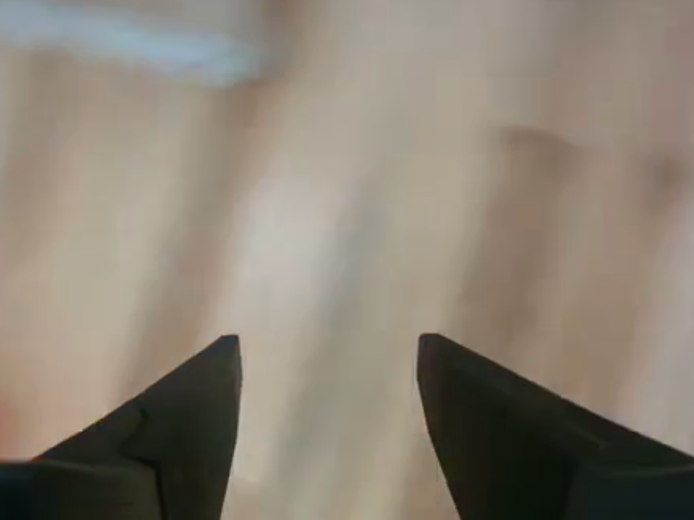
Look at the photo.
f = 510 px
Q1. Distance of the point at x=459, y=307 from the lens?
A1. Around 22.5 cm

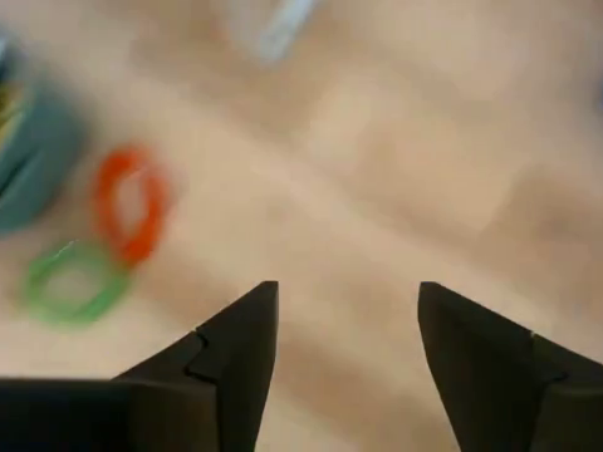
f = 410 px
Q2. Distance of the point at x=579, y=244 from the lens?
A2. Around 20.8 cm

